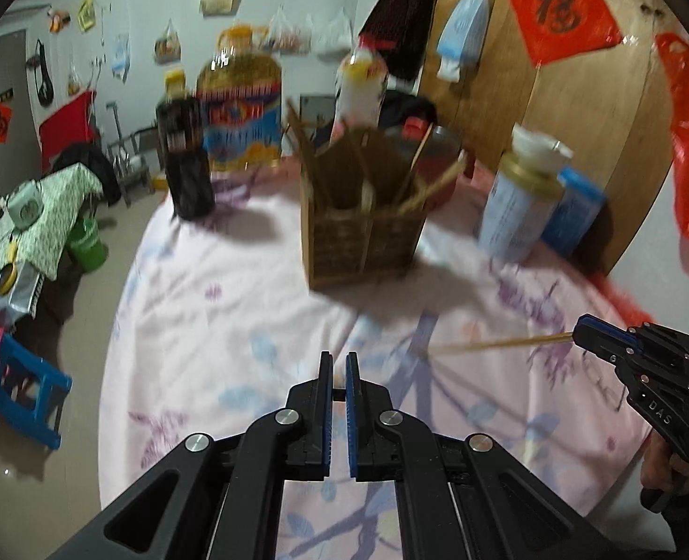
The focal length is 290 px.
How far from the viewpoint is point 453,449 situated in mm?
68

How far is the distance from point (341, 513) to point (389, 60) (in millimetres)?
1471

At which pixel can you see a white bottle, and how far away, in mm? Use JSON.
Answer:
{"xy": [361, 86], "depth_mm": 463}

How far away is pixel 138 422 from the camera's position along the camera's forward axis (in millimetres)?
218

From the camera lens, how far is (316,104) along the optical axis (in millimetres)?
2177

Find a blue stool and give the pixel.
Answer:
(23, 392)

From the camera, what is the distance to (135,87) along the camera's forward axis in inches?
59.59

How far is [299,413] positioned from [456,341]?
0.31 m

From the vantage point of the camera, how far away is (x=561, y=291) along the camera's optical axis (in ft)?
1.39

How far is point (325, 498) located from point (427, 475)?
8.55 inches

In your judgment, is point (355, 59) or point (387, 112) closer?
point (355, 59)

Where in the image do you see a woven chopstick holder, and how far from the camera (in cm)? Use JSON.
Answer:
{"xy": [361, 241], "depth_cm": 33.9}

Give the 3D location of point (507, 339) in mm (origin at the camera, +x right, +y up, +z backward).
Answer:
(229, -82, -352)

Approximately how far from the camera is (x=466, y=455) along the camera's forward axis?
0.06 metres

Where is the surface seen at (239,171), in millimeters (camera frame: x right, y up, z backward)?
(-202, 210, -505)

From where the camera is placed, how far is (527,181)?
365 mm

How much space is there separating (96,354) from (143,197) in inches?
55.35

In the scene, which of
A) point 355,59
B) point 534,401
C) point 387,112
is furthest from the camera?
point 387,112

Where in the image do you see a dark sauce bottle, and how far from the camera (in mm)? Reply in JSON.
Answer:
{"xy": [185, 157], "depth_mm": 380}

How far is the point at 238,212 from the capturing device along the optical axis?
48.0cm

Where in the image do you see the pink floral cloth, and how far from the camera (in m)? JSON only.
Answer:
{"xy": [225, 307], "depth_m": 0.342}

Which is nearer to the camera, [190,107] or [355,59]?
[190,107]

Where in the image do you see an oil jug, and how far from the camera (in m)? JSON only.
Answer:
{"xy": [242, 105], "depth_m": 0.414}
